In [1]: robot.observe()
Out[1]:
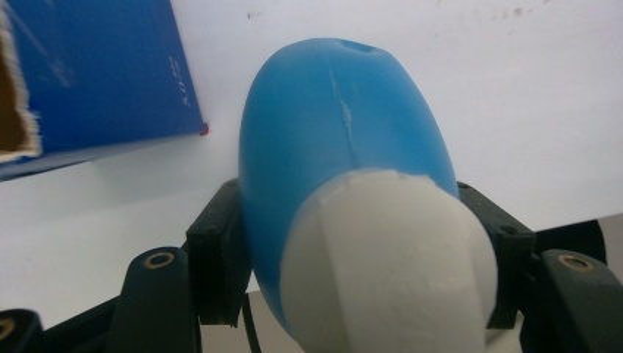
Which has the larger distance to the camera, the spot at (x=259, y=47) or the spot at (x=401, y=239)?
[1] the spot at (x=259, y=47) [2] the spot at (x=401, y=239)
1
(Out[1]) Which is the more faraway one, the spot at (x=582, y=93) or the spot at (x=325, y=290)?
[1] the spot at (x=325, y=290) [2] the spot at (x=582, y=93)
2
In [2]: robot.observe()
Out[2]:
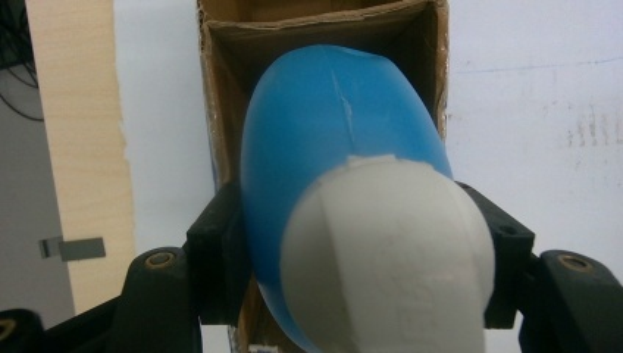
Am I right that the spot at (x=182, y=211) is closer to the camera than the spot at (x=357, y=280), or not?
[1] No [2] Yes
1
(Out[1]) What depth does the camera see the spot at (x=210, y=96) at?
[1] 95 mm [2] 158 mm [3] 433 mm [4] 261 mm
4
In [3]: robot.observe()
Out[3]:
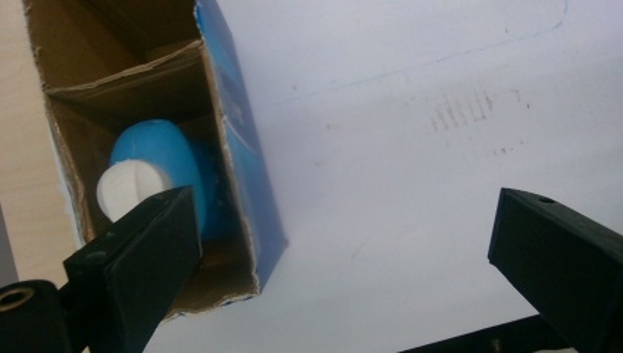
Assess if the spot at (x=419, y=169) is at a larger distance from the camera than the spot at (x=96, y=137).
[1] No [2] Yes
2
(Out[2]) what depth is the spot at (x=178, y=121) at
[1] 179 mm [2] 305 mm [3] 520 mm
2
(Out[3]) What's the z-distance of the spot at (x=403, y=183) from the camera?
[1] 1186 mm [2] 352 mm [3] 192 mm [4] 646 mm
2
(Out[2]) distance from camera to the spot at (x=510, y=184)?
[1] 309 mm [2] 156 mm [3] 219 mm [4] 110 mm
1
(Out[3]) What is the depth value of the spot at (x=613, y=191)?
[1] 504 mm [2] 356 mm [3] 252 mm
2
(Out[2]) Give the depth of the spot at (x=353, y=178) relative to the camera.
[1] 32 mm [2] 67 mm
2
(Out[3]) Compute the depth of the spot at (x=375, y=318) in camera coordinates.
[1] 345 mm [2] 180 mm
1
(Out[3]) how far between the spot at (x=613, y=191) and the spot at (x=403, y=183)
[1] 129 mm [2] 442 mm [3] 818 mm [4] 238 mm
4
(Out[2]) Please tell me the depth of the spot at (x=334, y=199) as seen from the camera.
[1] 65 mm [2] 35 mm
1
